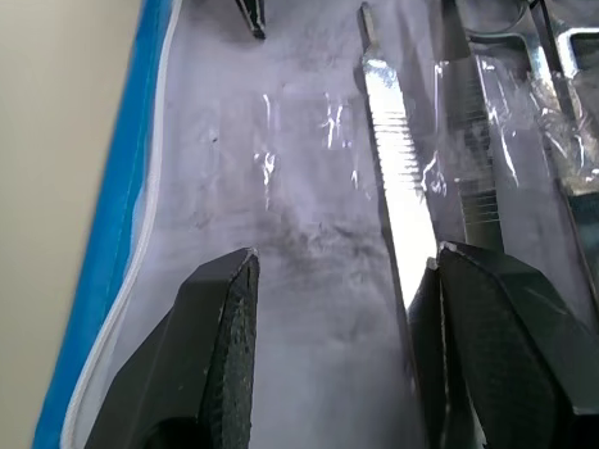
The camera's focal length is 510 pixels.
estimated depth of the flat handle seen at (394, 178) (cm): 11.3
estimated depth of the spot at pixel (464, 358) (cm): 8.5
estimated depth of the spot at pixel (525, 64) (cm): 12.4
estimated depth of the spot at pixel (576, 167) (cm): 10.7
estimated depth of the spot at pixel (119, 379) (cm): 6.6
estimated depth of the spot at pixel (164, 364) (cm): 6.3
